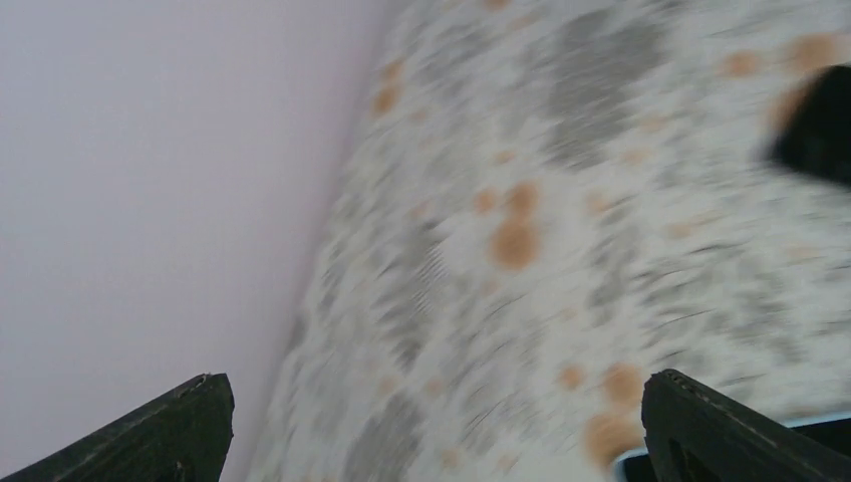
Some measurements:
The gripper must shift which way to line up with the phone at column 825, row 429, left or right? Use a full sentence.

With the gripper as reference, the phone at column 825, row 429 sits to the right.

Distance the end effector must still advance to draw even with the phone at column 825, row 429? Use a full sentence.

The phone at column 825, row 429 lies ahead of the gripper tips, along the gripper axis, by 4.1 inches.

